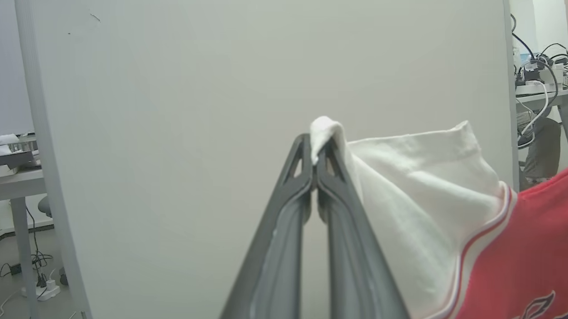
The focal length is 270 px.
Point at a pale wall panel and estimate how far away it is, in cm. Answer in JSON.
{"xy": [225, 71], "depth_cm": 52.8}
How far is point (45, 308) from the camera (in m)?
1.237
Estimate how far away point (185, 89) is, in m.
0.519
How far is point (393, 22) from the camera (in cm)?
58.7
